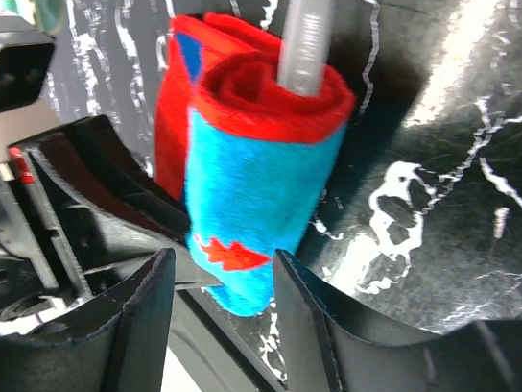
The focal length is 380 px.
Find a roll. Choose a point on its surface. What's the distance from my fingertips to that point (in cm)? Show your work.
Where the fingertips would meet: pixel (222, 256), depth ≈ 14.9 cm
Roll: pixel (252, 204), depth ≈ 14.9 cm
Forward = object depth − fingertip depth = 14.9 − 14.9 = 0.0 cm
Right of the fingertips ≈ 1.2 cm
Down from the fingertips ≈ -2.1 cm
Total distance = √(forward² + right² + down²) = √(0.0² + 1.2² + (-2.1)²) = 2.4 cm
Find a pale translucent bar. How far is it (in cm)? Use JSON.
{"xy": [305, 36], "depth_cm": 12.2}
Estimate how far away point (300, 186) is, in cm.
14.3
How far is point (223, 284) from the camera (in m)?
0.202
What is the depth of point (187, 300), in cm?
36.3
